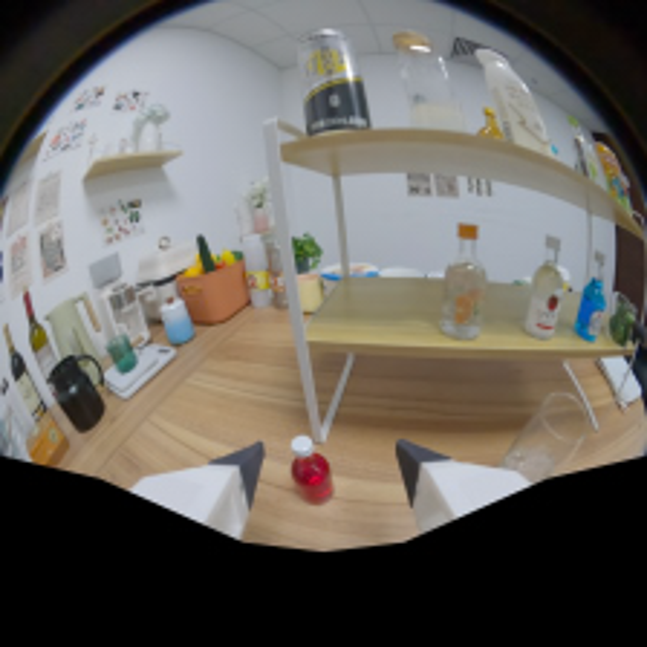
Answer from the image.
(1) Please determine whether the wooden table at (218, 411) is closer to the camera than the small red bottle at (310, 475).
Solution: No
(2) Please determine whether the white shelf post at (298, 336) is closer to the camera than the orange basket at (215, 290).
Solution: Yes
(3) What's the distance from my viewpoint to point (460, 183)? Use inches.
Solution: Approximately 58.1 inches
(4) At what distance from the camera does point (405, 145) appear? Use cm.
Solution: Approximately 14.0 centimeters
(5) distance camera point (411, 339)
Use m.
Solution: Approximately 0.209 meters
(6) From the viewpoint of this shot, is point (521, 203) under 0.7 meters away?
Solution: No
